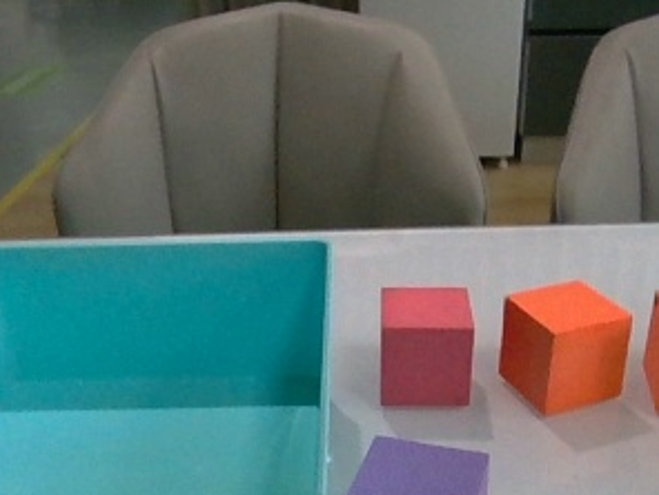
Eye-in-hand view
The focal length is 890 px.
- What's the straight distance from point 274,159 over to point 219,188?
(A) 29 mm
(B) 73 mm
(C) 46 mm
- (B)
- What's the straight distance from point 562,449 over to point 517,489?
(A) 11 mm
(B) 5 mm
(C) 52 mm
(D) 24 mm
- (C)
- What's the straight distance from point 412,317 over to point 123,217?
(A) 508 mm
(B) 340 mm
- (A)
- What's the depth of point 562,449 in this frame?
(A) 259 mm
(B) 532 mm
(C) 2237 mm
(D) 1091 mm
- (B)
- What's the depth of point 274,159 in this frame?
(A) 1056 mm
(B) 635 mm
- (A)
